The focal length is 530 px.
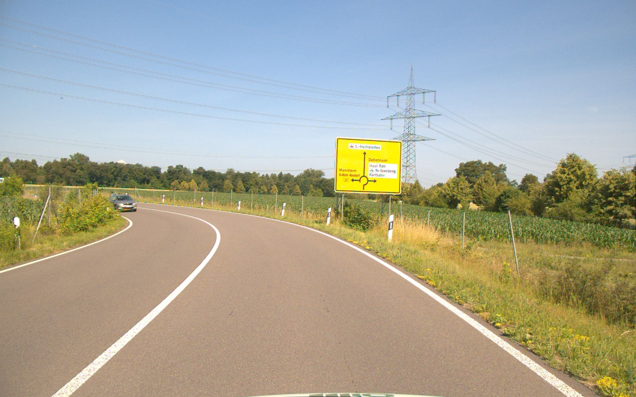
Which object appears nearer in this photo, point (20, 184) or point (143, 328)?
point (143, 328)

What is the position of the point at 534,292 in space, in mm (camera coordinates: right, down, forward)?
(3857, 1704, 9781)

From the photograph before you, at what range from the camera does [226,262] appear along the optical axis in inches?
508

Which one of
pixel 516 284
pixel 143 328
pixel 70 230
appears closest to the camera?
pixel 143 328

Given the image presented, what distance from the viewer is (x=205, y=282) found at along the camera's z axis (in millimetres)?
9804

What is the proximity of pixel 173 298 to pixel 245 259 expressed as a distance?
510 cm

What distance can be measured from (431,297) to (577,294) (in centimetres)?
236

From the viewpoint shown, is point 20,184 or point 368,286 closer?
point 368,286

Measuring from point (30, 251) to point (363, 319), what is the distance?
38.7ft

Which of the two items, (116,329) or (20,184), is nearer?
(116,329)

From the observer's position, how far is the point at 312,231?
77.9 ft

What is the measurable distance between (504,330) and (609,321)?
89.5 inches

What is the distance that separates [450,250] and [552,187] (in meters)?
48.2

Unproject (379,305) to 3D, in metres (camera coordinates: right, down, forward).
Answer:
(0.81, 1.51, 7.69)

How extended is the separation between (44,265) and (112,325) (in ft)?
23.5

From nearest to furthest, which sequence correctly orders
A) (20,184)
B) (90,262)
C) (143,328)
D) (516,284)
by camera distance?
(143,328), (516,284), (90,262), (20,184)

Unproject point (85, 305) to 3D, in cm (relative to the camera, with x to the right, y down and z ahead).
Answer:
(-341, 151, 767)

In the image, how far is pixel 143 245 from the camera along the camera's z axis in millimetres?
17367

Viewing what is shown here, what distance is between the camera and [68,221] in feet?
72.5

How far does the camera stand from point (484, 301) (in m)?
7.61

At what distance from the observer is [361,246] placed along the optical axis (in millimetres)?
16775

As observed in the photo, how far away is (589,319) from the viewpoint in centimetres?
730

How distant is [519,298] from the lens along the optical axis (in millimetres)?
8341
